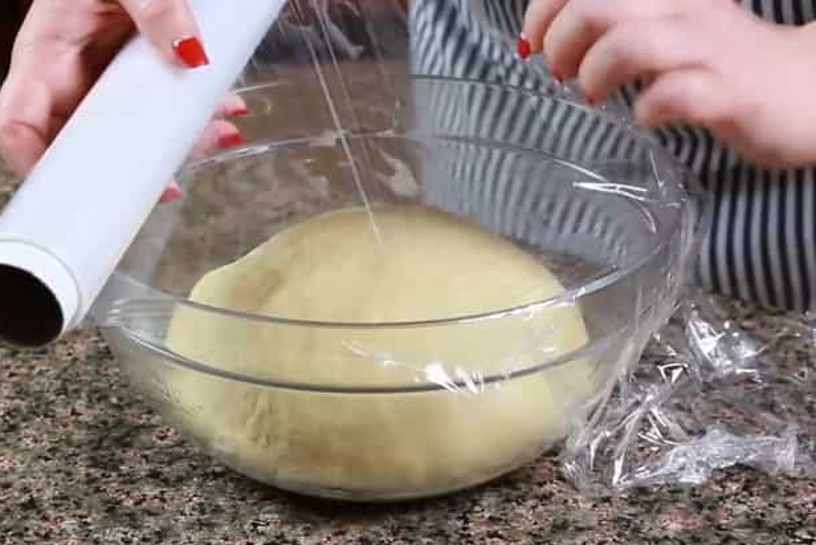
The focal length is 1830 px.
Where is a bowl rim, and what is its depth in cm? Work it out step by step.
Pixel: (472, 317)
Edges: (158, 289), (690, 198)
Apparent span = √((690 - 158)² + (289 - 198)²) = 540 px
Physical span ≈ 23.9 cm
Depth = focal length · physical span / apparent span = 1830 · 23.9 / 540 = 81.0 cm
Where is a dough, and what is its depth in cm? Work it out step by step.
Pixel: (375, 356)
Edges: (164, 375), (586, 340)
Apparent span = √((586 - 164)² + (375 - 340)²) = 423 px
Physical span ≈ 18.6 cm
Depth = focal length · physical span / apparent span = 1830 · 18.6 / 423 = 80.5 cm
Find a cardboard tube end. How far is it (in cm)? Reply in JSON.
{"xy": [21, 295], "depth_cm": 70.6}
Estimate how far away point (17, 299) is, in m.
0.707
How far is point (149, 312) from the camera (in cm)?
80.7
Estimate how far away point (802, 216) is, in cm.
107.9
